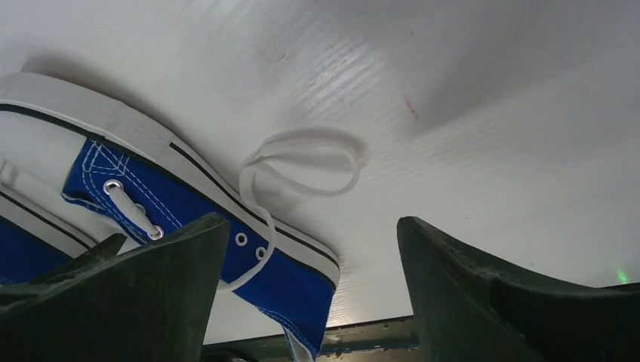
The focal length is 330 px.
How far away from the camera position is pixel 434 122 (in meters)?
0.16

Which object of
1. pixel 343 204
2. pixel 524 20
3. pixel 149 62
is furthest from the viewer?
pixel 343 204

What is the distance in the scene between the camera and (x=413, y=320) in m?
0.33

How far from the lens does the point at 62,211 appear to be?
0.29 m

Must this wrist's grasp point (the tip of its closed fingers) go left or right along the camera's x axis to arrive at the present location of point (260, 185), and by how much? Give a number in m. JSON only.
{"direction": "left", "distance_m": 0.036}

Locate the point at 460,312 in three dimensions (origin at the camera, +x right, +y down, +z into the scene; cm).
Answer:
(3.8, 3.5, 8.6)

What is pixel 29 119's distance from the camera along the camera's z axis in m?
0.16

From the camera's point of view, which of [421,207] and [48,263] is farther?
[48,263]

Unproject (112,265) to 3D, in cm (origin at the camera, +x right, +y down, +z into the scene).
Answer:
(-5.4, 2.3, 8.5)

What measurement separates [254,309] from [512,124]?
0.33 metres

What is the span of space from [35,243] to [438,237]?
13.50 inches

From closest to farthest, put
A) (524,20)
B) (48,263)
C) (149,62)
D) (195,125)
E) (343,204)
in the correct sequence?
(524,20) → (149,62) → (195,125) → (343,204) → (48,263)

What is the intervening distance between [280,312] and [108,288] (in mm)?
171

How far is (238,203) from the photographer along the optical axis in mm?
215

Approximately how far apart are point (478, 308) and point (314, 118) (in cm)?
12.1

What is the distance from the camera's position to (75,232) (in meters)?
0.31

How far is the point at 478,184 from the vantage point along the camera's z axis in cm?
18.5

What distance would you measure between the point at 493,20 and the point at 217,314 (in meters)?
0.42

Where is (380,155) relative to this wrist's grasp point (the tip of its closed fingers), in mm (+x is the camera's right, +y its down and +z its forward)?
(38, -32, 33)

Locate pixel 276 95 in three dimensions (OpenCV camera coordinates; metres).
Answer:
(-0.021, -0.043, 0.166)

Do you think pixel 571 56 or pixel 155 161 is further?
pixel 155 161

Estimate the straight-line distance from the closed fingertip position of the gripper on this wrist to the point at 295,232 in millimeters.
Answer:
97

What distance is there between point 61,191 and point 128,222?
47 mm

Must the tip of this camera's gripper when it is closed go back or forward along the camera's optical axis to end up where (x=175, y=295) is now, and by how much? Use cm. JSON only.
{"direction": "back", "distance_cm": 5.5}

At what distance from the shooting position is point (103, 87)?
0.595 feet

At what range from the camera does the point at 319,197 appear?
0.22 m

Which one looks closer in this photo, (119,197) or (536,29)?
(536,29)
